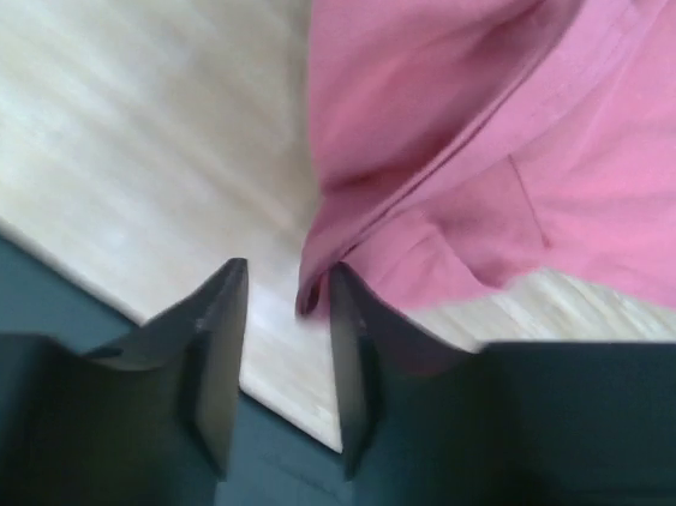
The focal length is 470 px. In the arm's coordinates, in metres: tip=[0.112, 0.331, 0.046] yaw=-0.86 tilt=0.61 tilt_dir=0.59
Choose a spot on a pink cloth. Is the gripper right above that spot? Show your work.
Pink cloth: at (492, 67)
Spot straight below the gripper: (279, 240)
Error right in the picture ~ 0.064 m
Error up in the picture ~ 0.064 m
Picture right, in the arm's axes = (cos(yaw), sin(yaw)) = (cos(-0.86), sin(-0.86)) = (0.652, -0.758)
Picture up, in the arm's axes = (-sin(yaw), cos(yaw)) = (0.758, 0.652)
Move = error right * picture right + error up * picture up = 0.064 * (0.652, -0.758) + 0.064 * (0.758, 0.652) = (0.090, -0.007) m
Goal = tip + move = (0.112, 0.331) + (0.090, -0.007) = (0.202, 0.324) m
Distance to move = sqrt(0.090**2 + (-0.007)**2) = 0.090 m
Lined up (within 0.02 m)? 0.090 >= 0.02, so no
